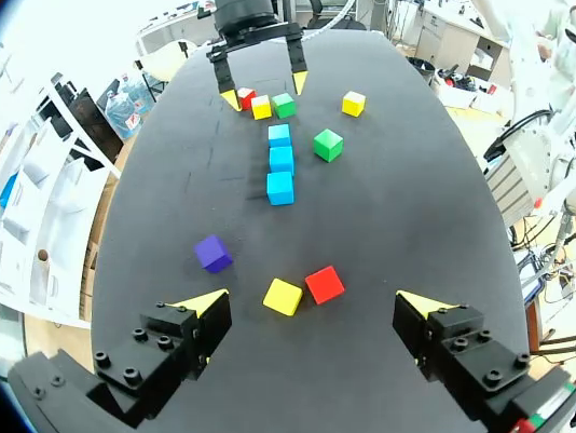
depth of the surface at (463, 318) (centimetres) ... 5.8
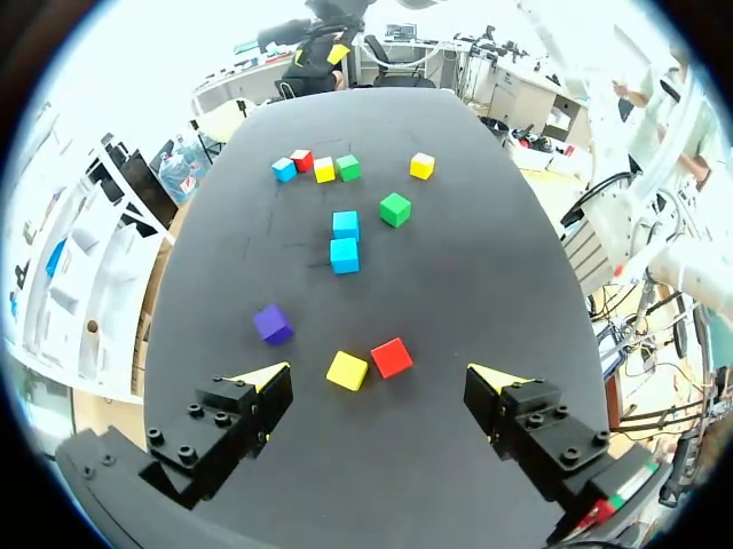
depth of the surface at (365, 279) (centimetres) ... 28.9
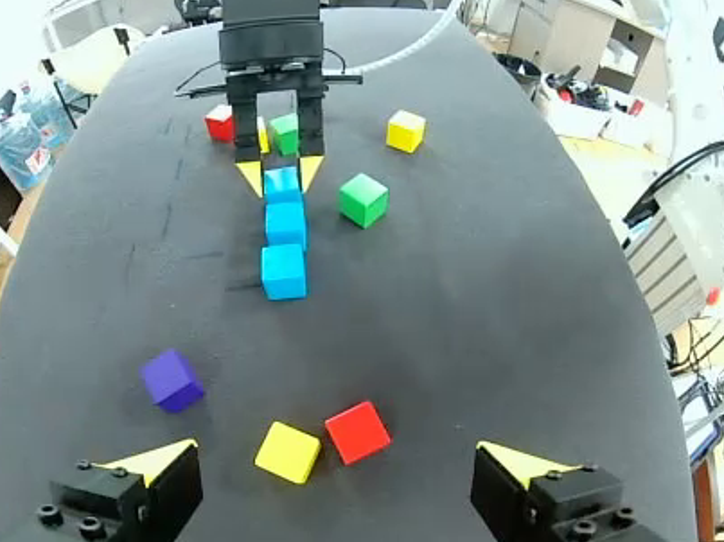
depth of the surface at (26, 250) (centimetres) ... 31.0
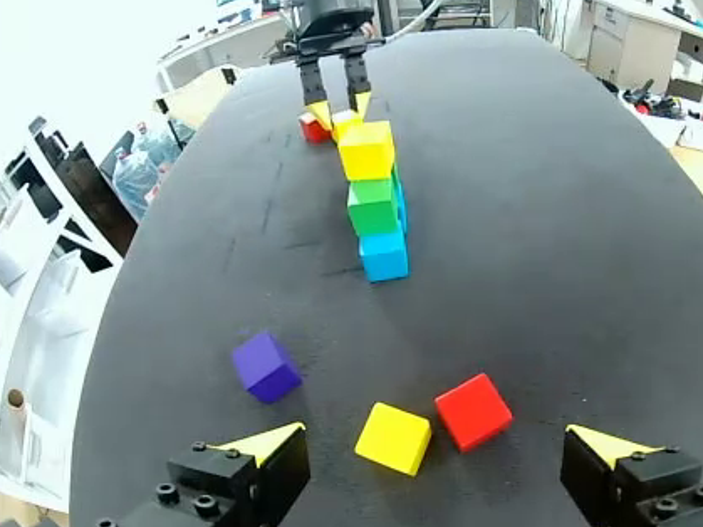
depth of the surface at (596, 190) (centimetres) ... 26.8
